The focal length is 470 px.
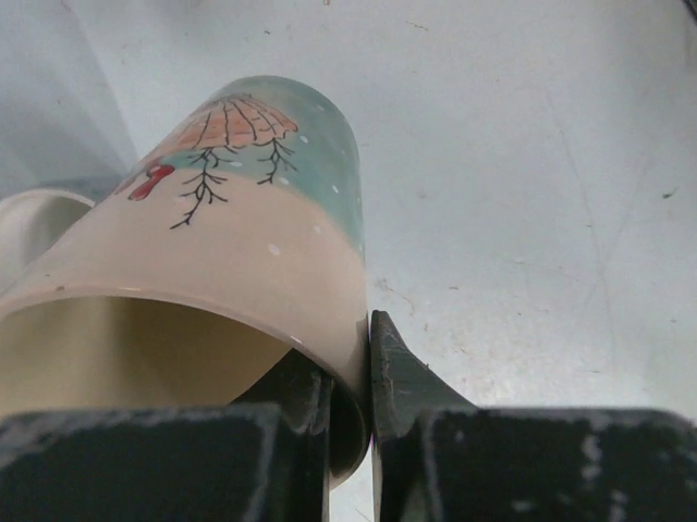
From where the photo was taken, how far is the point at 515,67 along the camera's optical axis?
0.307 metres

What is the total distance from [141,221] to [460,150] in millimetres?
259

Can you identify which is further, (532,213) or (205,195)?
(532,213)

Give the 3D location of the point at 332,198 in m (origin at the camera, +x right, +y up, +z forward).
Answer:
(-0.004, 0.018, 0.134)

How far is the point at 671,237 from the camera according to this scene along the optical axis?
369 mm

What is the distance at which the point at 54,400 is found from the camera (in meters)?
0.125

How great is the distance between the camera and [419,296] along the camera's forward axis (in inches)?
13.79

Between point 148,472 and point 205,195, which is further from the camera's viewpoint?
point 205,195

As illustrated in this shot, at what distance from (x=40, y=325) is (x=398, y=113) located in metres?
0.244

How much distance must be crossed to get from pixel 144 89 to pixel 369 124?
0.137m

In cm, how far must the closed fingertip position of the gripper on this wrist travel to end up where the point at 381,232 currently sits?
18.6

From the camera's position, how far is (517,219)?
1.124 ft

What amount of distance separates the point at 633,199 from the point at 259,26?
0.975 feet

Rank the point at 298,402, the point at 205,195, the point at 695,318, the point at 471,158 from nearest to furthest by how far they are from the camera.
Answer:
the point at 298,402 < the point at 205,195 < the point at 471,158 < the point at 695,318

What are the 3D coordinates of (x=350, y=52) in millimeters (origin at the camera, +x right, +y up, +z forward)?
(1, 129, 289)

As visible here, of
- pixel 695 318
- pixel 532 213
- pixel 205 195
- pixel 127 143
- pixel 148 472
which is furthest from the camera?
pixel 695 318

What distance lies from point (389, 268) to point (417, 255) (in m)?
0.023

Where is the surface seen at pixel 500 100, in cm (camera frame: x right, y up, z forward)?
(10.3, 10.9, 31.3)

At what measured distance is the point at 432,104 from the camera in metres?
0.307

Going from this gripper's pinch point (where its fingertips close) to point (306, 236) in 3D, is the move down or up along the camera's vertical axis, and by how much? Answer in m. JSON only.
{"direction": "up", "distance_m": 0.024}

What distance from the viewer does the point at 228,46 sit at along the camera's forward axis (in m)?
0.278

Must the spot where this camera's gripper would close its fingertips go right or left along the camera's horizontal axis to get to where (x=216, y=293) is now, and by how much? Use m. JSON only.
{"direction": "left", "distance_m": 0.029}

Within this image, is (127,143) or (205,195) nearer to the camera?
(205,195)

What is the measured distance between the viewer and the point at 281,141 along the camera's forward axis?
14.1 cm

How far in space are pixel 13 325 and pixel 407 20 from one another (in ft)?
0.879

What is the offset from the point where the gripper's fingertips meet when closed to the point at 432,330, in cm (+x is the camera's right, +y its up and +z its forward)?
(6.2, -3.5, 21.3)

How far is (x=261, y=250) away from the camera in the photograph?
0.102m
